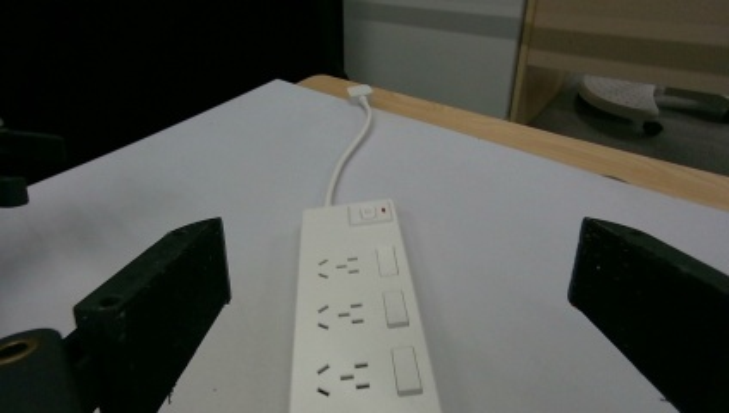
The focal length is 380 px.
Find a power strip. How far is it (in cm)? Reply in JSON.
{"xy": [363, 370], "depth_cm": 22.3}
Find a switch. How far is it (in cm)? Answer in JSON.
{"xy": [408, 382], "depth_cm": 21.3}
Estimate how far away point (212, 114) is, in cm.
59.9
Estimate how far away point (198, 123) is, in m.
0.576
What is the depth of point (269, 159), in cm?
47.1
